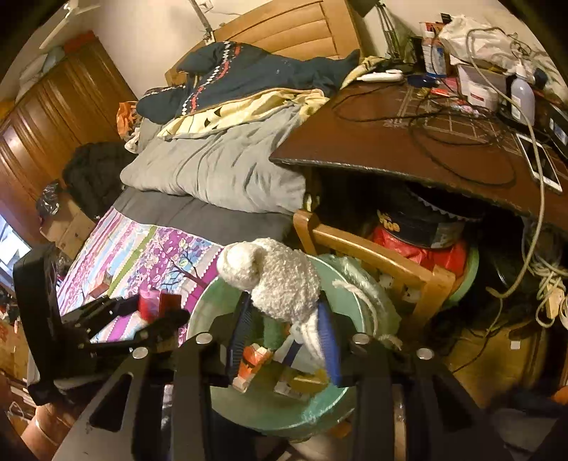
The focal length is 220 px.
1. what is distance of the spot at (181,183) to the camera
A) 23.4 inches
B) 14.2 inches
A
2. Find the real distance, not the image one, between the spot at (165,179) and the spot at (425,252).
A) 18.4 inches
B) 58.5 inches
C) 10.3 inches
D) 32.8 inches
D
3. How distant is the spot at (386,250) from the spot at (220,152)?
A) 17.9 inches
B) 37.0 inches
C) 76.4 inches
A
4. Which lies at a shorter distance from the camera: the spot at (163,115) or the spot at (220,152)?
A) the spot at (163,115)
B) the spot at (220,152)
B
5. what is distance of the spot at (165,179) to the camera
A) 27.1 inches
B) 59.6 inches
A
